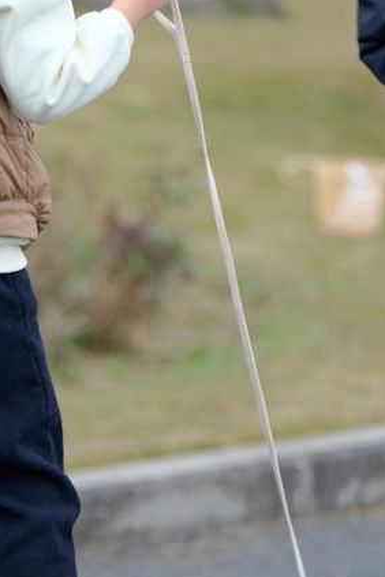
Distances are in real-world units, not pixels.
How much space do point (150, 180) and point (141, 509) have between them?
544 centimetres

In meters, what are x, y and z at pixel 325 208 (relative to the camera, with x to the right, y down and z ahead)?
(0.56, -0.34, 18.20)

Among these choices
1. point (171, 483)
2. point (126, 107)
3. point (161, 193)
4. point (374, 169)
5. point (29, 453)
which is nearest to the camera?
point (29, 453)

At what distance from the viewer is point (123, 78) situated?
2320 cm

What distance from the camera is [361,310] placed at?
1577 cm

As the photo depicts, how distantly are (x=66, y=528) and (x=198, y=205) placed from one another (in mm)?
11144

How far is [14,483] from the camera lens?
23.5ft

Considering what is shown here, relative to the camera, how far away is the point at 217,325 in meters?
15.5

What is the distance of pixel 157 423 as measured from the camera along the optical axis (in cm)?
1282

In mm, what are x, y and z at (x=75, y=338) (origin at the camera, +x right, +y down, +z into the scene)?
(-401, 173, 14745)

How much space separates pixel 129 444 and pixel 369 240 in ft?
18.8

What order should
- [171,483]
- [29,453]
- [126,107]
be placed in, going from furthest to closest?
[126,107]
[171,483]
[29,453]

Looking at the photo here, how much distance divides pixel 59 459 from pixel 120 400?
6146 millimetres

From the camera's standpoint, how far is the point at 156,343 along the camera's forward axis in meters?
15.0

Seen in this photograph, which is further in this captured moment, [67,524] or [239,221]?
[239,221]

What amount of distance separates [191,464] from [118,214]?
425 centimetres

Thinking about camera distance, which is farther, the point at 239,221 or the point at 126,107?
the point at 126,107

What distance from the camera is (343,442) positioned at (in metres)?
12.1

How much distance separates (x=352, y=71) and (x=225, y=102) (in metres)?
2.36

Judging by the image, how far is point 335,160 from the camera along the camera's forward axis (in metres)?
20.5

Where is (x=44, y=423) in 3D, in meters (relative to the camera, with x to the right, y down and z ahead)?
(-0.25, 0.23, 7.19)

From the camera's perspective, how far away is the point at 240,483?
1165cm

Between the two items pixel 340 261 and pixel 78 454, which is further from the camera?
pixel 340 261
